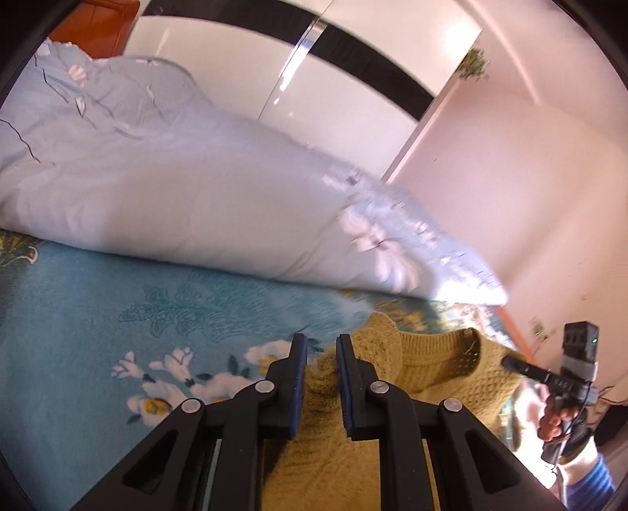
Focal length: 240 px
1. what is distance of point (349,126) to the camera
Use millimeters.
roughly 1358 mm
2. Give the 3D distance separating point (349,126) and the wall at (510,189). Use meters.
roughly 1.661 m
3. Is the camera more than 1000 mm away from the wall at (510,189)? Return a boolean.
true
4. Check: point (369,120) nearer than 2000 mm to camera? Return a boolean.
true
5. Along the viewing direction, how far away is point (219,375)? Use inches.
roughly 8.1 in
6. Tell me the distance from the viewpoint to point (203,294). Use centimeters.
roughly 26.2 cm
